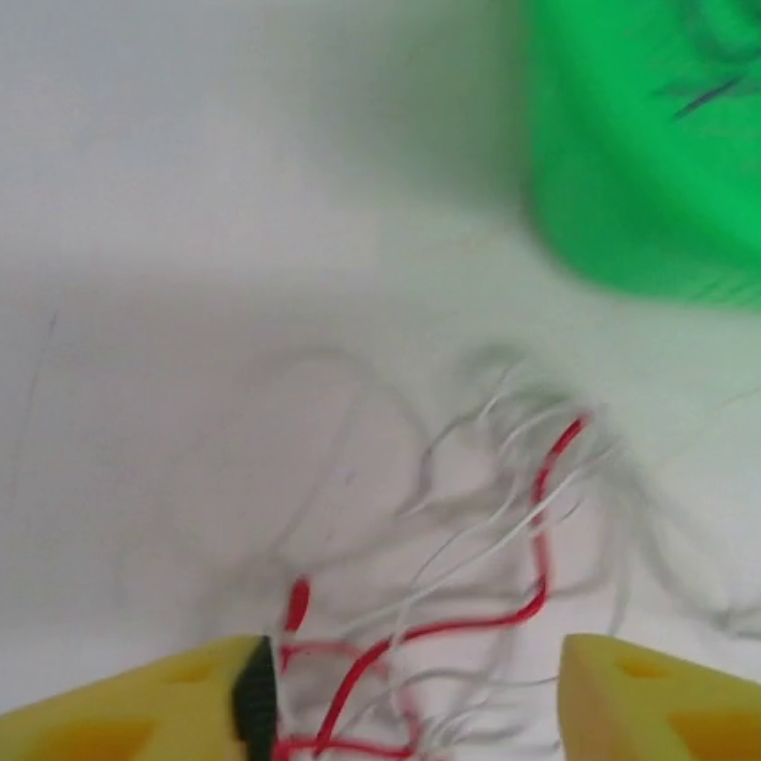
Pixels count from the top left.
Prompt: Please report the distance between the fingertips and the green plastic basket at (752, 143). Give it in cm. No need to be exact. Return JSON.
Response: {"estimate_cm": 22}

